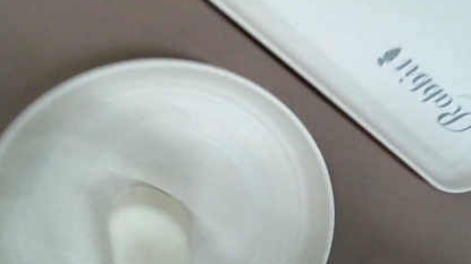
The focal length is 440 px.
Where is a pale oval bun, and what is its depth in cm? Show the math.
Location: (148, 243)
Endpoints: (110, 252), (190, 240)
Size in pixels = √((190 - 110)² + (252 - 240)²) = 81 px
Real size ≈ 4.7 cm
Distance = focal length · real size / size in pixels = 440 · 4.7 / 81 = 25.5 cm
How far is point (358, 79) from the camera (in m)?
0.273
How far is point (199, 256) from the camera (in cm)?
27.8
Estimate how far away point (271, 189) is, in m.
0.272
